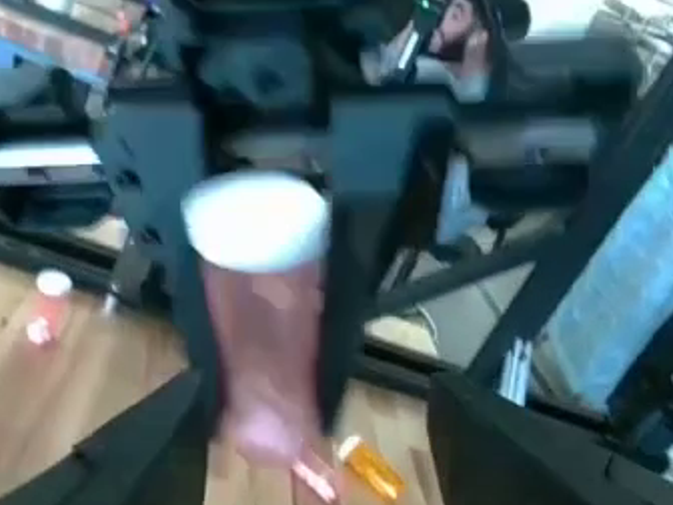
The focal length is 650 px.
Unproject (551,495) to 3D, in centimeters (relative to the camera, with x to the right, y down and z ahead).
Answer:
(2.4, 2.7, 7.3)

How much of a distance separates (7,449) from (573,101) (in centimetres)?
41.7

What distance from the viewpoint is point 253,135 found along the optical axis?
0.559 feet

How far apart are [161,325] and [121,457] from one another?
1.910ft

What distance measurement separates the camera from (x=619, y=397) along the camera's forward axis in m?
0.863

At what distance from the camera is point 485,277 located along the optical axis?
66.7 centimetres

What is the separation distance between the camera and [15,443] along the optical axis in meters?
0.427

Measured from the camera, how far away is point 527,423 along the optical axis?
0.283 feet

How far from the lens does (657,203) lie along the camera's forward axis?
3182mm

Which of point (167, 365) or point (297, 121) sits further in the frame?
point (167, 365)

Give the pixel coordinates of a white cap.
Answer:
(257, 225)

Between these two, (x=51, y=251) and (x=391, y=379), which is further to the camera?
(x=391, y=379)

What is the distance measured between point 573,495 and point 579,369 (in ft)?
10.516

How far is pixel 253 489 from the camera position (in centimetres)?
49.3

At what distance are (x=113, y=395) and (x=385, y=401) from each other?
0.986 feet

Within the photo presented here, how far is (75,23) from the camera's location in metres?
1.571

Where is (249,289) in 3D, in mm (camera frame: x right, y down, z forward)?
(-17, 7, 124)

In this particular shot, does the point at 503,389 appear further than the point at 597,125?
Yes
